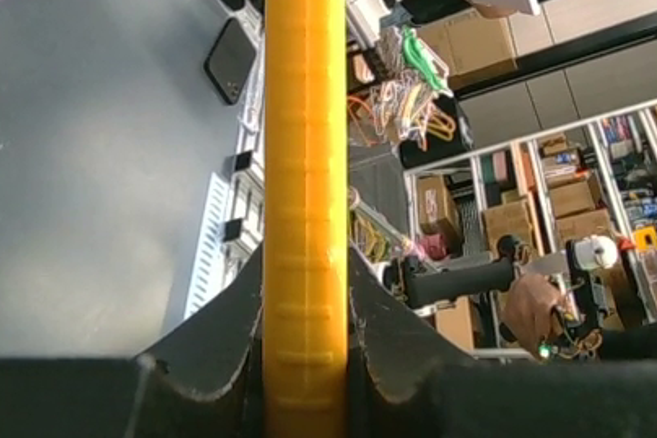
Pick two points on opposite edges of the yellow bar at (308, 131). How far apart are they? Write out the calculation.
Actual size ≈ 1.0 cm
Edge pixels: (265, 131), (345, 131)
Size in the image = 345 − 265 = 80 px
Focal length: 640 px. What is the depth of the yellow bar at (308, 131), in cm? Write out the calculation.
Depth = focal length × actual size / size in the image = 640 × 1.0 / 80 = 8.0 cm
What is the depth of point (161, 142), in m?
0.710
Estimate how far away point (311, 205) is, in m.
0.081
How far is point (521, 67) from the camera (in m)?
4.313
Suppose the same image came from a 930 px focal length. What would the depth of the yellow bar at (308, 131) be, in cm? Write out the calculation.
Depth = focal length × actual size / size in the image = 930 × 1.0 / 80 = 11.6 cm
